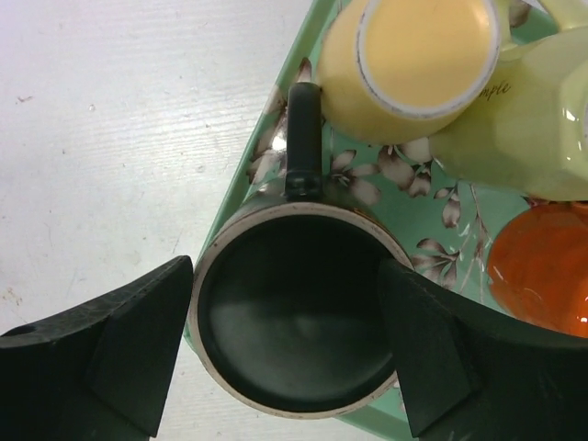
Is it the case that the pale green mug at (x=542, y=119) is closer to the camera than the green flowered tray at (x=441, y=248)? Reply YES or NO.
YES

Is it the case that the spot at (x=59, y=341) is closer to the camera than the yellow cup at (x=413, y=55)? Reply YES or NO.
YES

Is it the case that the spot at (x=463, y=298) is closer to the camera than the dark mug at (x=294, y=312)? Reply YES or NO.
YES

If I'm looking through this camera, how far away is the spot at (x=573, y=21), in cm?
15.3 centimetres

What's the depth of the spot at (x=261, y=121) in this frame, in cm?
23.4 centimetres

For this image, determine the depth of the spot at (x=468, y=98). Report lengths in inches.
5.6 inches

